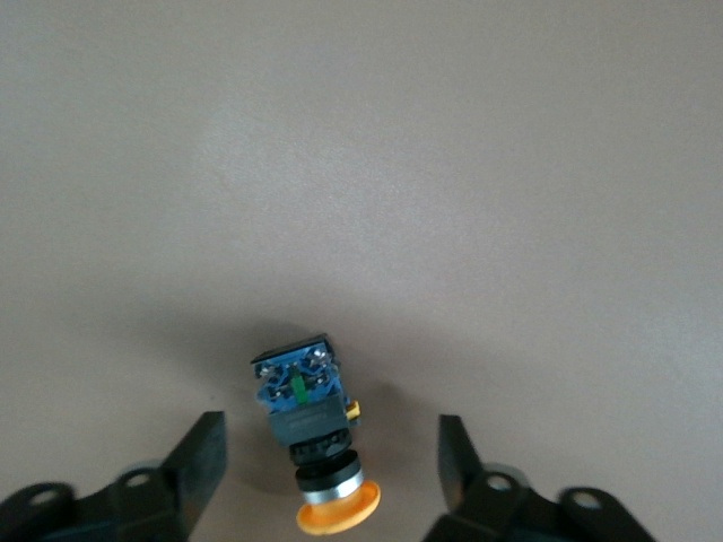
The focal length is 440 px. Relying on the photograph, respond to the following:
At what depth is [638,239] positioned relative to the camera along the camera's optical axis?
214mm

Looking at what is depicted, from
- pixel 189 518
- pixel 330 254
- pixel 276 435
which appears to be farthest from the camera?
pixel 330 254

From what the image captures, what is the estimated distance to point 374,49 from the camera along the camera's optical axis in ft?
0.68

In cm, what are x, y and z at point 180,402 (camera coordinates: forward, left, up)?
(20.7, 8.8, -6.2)

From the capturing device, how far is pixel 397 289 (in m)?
0.21

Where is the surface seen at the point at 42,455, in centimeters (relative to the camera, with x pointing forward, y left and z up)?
(20.6, 15.3, -8.7)

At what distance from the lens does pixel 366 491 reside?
0.659 ft

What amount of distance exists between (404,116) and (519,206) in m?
0.07

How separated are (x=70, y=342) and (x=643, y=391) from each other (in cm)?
27.9

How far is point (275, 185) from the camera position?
20.7 centimetres

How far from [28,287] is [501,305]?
225mm

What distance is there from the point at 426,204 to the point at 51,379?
0.20m

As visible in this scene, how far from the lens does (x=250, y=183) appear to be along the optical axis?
207mm

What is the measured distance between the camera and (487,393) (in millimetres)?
213

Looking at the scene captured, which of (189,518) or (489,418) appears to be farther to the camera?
(489,418)

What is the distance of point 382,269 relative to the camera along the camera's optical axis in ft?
0.69

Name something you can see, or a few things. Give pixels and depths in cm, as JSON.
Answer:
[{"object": "button", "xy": [306, 435], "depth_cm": 18.8}]

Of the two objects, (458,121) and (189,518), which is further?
(458,121)
